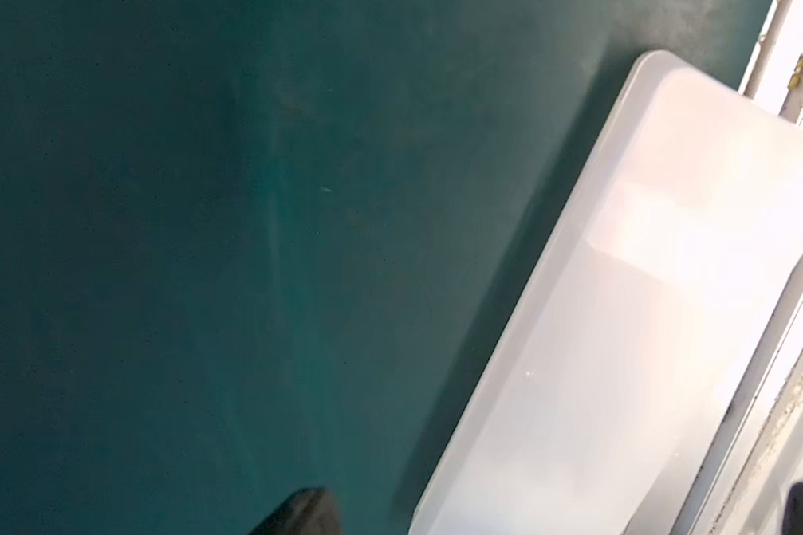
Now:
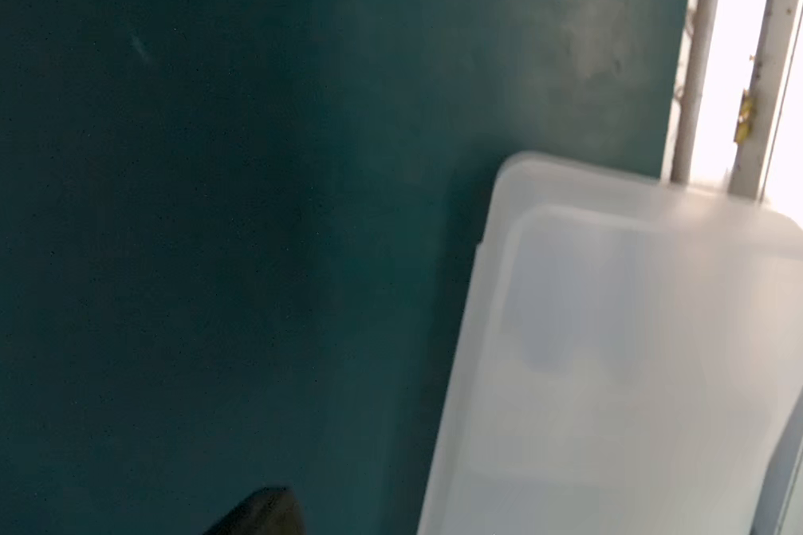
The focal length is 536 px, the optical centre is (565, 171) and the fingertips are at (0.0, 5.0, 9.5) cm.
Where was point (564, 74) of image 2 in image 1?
[695, 5]
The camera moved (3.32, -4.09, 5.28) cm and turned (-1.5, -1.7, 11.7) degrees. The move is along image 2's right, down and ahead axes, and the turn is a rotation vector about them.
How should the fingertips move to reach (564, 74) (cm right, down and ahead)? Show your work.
Same point in image 1: (695, 5)
Lens distortion: small, but non-square pixels can throw off triangulation
Depth ≈ 10.6 cm
Right of the camera = (x − centre x) × depth / focal length = (564 − 565) × 10.6 / 536 = 0.0 cm
Down from the camera = (y − centre y) × depth / focal length = (74 − 171) × 10.6 / 536 = -1.9 cm
Offset = (right, down, depth) − fingertips = (0.0, -1.9, 10.6) − (0.0, 5.0, 9.5) = (0.0, -6.9, 1.1) cm
Would the fingertips close on that exact spot? no
